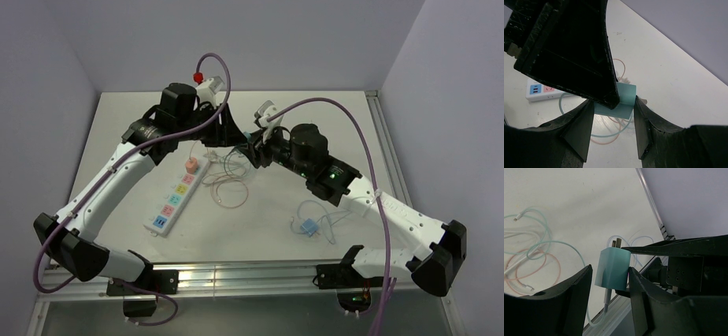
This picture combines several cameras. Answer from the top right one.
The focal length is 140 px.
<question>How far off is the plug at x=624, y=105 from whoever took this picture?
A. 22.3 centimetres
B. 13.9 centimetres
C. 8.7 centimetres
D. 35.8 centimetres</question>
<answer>B.</answer>
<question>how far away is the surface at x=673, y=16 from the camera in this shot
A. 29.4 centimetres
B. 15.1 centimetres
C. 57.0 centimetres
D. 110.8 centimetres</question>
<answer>C.</answer>
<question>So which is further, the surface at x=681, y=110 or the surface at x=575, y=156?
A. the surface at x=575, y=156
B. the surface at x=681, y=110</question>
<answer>B.</answer>
